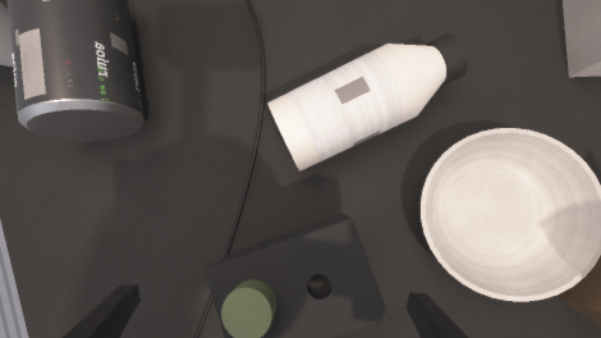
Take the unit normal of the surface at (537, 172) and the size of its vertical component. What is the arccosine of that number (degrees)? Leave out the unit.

38

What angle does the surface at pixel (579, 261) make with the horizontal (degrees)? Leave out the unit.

62

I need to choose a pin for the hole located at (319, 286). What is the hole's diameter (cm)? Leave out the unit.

1.3

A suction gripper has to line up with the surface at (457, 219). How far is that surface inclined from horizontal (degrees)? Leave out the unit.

1

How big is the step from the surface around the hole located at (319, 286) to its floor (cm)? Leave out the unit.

0.9

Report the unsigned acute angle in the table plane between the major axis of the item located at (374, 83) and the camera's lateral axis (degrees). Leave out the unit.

25

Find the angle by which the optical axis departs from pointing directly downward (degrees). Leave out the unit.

8

